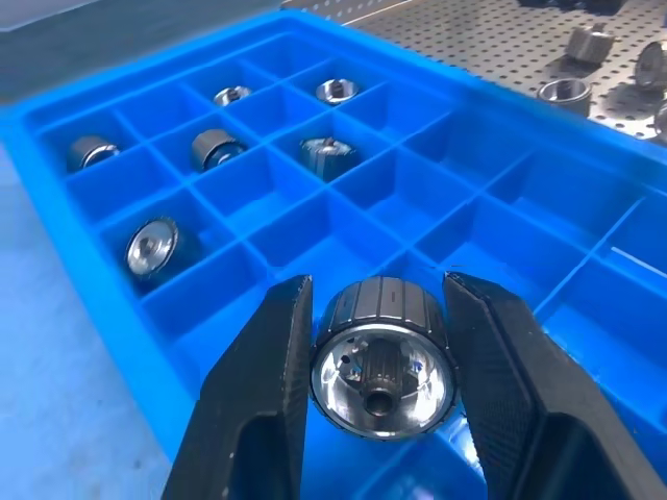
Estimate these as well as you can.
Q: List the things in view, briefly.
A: Black gripper fingers, metal cylindrical parts, blue compartment tray, perforated metal surface
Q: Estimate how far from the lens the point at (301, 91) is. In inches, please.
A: 11.6 in or so.
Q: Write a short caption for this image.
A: Gripper holding a metal part over a blue tray
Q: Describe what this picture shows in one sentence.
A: A black two-fingered gripper holds a shiny, hollow metal cylinder over a blue divided tray, with similar metal parts in some of its compartments and more on a perforated metal surface behind it.
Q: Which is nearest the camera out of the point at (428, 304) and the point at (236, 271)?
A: Closer: the point at (428, 304)
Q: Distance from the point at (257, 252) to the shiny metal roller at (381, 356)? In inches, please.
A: Estimated: 4.4 in.
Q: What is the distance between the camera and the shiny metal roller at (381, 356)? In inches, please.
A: It's roughly 3.5 in from the lens.
